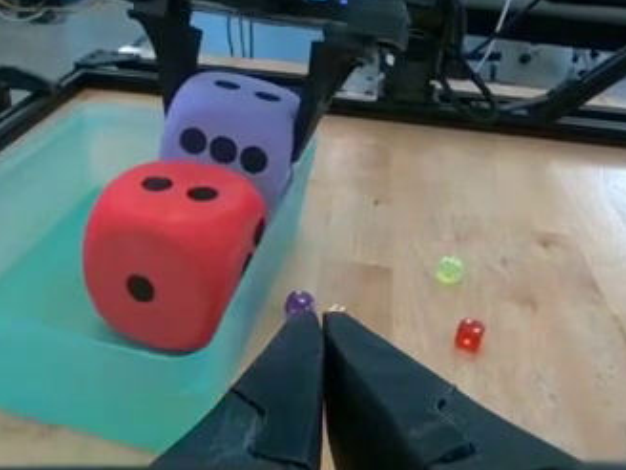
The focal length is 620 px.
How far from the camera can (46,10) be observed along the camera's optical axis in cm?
439.6

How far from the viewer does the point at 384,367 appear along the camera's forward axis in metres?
0.08

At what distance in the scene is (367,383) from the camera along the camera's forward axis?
0.08m

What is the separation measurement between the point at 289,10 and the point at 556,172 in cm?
34.6

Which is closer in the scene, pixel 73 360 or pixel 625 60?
pixel 73 360

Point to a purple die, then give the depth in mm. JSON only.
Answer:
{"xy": [235, 130], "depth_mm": 349}

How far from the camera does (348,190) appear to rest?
0.52m

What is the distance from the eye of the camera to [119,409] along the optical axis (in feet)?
0.87

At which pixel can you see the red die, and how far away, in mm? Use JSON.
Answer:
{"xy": [170, 249], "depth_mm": 293}

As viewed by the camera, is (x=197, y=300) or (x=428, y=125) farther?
(x=428, y=125)

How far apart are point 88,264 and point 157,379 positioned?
92mm

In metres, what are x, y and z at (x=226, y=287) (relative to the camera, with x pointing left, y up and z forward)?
(0.043, -0.026, 0.302)

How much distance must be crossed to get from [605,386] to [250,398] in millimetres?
330

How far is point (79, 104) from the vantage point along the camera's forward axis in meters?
0.64

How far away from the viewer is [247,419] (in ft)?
0.22

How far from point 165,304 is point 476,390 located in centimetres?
17.1

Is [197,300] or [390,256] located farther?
[390,256]

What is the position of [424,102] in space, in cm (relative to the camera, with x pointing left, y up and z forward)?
(-11.8, 14.3, 67.5)

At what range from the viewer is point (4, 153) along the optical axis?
52.9cm
